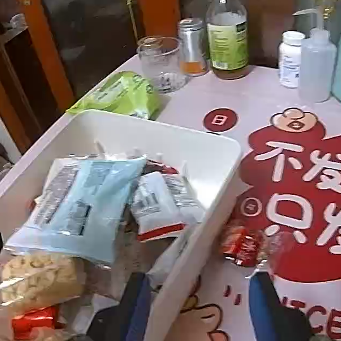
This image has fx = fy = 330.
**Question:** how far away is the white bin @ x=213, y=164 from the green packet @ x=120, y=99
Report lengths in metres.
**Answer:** Roughly 0.225 metres.

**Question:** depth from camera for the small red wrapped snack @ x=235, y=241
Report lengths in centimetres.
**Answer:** Roughly 34.6 centimetres.

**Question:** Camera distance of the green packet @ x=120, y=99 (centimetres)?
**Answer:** Roughly 52.1 centimetres.

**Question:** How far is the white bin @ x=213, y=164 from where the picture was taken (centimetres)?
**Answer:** Roughly 40.2 centimetres.

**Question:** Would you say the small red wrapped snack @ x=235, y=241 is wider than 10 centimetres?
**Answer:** No.

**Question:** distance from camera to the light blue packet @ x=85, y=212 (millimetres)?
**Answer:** Roughly 330 millimetres.

